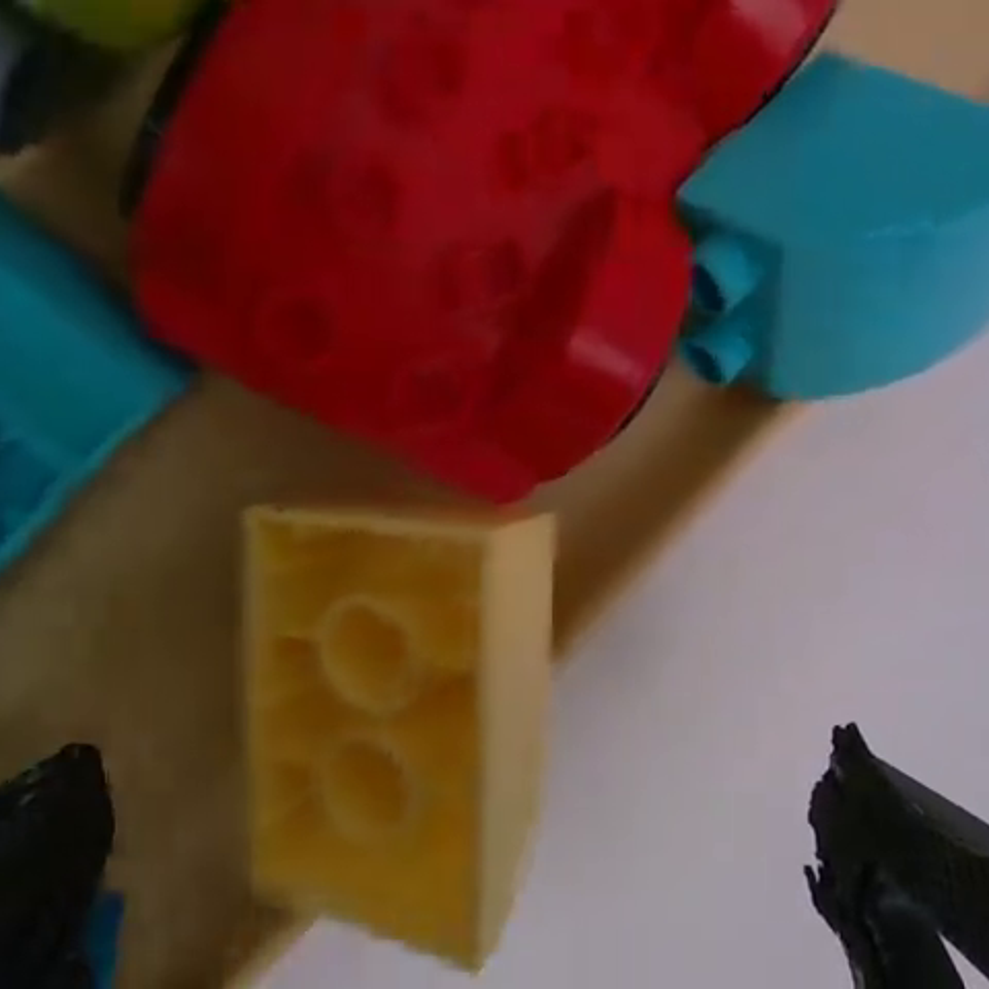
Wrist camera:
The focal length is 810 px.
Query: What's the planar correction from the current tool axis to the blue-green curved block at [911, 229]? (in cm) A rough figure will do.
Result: right: 5; up: 6
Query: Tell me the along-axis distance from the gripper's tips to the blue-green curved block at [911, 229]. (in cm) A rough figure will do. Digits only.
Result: 2
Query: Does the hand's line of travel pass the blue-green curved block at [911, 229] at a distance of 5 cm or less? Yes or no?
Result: No
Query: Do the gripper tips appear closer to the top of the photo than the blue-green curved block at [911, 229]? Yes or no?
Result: No
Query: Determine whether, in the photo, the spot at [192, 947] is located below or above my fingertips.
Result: Below
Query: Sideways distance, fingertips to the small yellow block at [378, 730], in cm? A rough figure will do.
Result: left: 1
